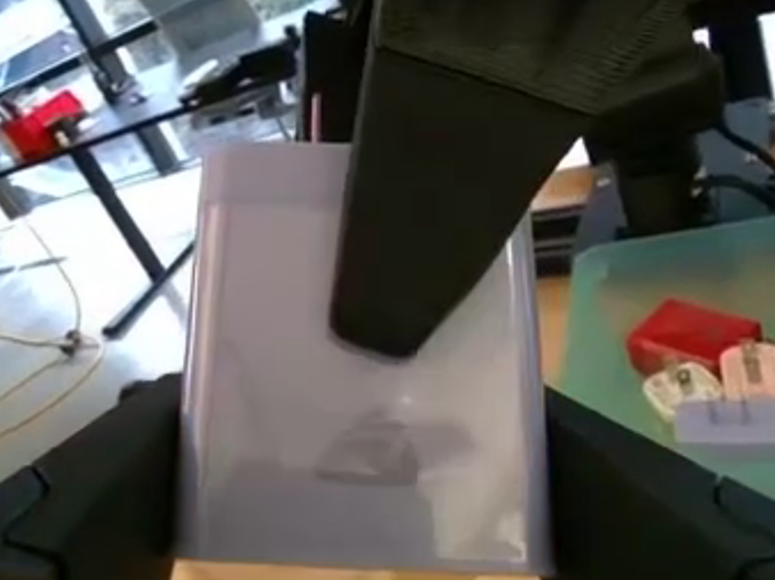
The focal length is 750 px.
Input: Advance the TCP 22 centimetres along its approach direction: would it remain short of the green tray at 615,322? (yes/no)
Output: yes
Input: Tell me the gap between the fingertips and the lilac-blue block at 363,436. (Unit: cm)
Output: 2.0
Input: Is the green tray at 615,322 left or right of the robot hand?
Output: right
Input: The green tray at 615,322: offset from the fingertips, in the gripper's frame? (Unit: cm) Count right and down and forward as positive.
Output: 20.3, 12.9, 33.6
